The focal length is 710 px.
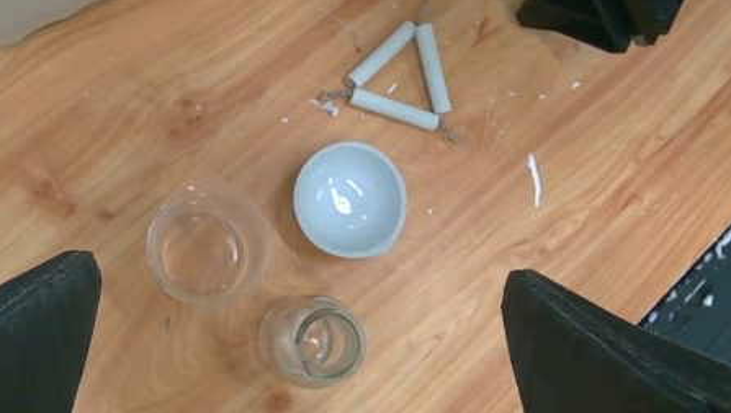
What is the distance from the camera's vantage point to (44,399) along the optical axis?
11.8 centimetres

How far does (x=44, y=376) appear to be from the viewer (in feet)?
0.38

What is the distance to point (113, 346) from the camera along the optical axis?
371mm

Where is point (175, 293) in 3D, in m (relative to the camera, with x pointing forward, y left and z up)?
(0.381, 0.105, -0.047)

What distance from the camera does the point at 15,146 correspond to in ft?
1.21

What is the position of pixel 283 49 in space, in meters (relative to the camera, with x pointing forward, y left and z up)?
(0.419, 0.050, 0.094)

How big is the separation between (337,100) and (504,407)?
20.7 cm

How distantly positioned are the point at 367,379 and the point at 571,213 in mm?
167

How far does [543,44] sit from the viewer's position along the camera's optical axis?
1.537 ft

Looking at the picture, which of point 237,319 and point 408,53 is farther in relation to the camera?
point 408,53

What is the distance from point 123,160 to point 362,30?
0.541 feet

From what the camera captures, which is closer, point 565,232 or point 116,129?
point 116,129

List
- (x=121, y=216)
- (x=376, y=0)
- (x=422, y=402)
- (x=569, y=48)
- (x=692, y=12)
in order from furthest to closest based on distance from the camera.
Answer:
(x=692, y=12) > (x=569, y=48) > (x=376, y=0) > (x=422, y=402) > (x=121, y=216)

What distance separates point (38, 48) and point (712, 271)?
44.0 cm

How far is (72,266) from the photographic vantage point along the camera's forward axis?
13.1 cm

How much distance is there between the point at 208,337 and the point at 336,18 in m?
0.20

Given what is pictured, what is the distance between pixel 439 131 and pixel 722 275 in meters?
0.21

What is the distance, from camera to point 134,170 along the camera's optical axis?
0.39 metres

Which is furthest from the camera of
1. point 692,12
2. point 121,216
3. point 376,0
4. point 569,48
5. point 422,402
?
point 692,12

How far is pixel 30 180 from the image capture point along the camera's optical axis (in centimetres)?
36.9

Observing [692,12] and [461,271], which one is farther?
[692,12]

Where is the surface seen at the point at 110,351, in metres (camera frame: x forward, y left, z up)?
(0.370, 0.137, -0.078)

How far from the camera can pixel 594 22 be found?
0.41 meters
